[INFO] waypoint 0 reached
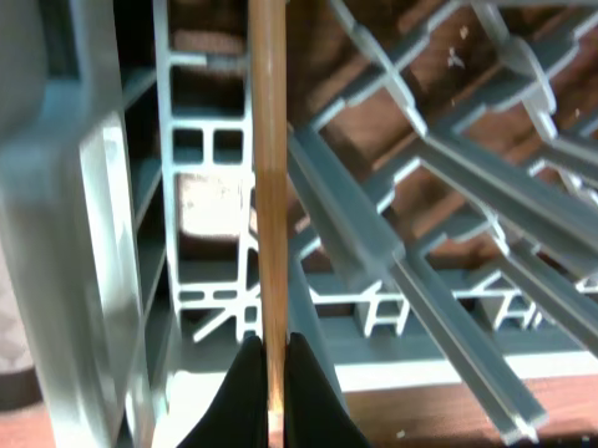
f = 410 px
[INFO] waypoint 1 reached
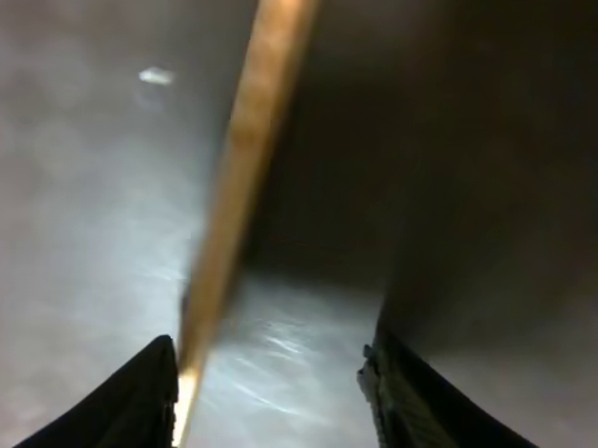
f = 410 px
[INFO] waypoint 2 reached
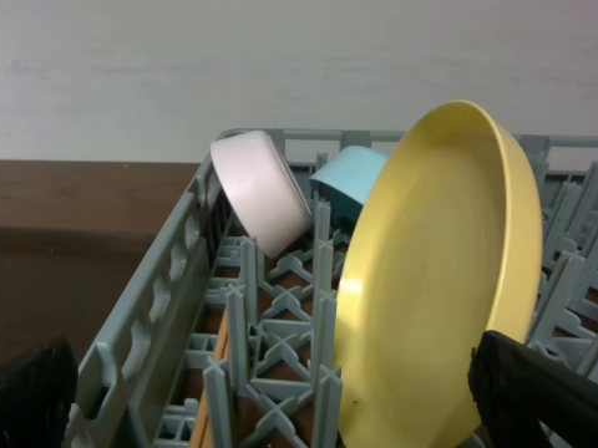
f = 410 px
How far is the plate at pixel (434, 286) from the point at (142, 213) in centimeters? 36.4 cm
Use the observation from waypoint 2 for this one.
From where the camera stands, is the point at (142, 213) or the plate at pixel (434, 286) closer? the plate at pixel (434, 286)
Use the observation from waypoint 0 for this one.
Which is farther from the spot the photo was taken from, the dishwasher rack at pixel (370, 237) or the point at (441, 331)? the point at (441, 331)
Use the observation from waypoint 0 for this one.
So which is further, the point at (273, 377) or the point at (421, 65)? the point at (421, 65)
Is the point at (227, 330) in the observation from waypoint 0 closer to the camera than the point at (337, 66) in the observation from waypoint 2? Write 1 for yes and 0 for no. 1
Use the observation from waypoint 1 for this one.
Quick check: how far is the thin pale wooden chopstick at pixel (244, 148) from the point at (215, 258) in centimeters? 2.7 cm
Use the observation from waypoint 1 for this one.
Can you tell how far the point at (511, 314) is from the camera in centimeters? 9.3 cm
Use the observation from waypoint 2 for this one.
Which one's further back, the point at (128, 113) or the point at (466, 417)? the point at (128, 113)
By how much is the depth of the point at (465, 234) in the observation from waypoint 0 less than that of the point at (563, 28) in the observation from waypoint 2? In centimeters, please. 35.2 cm
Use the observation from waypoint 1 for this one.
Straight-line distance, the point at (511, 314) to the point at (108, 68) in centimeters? 10.3 cm
